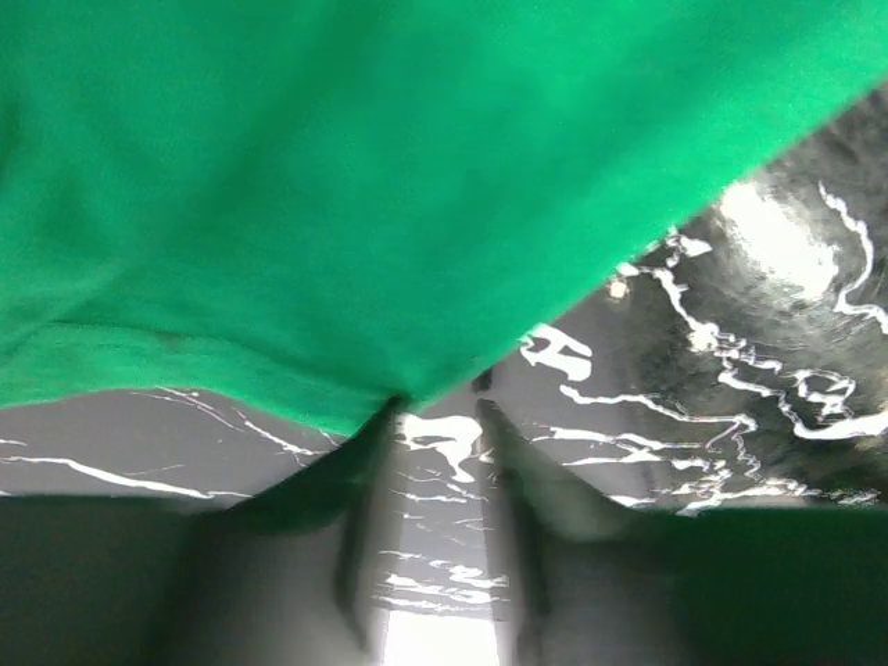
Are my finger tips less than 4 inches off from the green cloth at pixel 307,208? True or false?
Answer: True.
